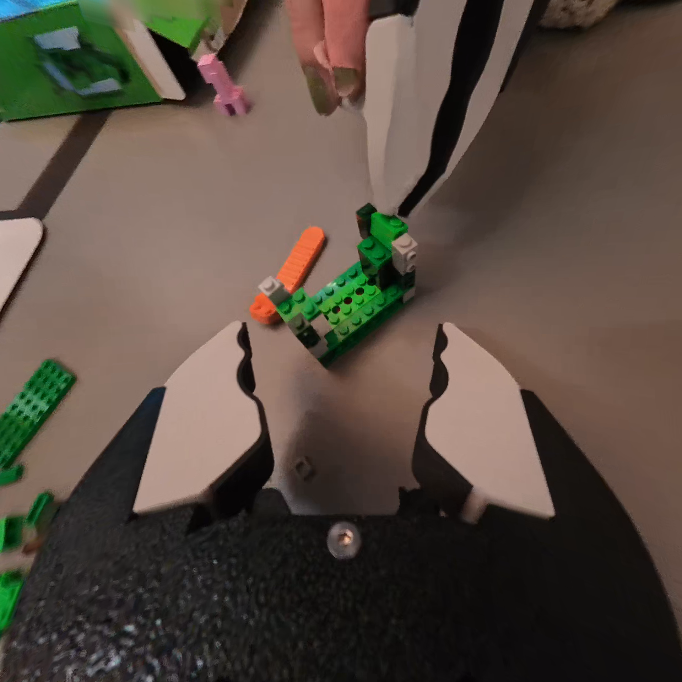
What is the depth value of pixel (325, 86) in mm? Digits only.

100

Please compute the straight-line distance between pixel (338, 296) and pixel (350, 460). [mm] Digits only.

84

depth from camera for pixel (350, 460)
[mm] Digits only.

140

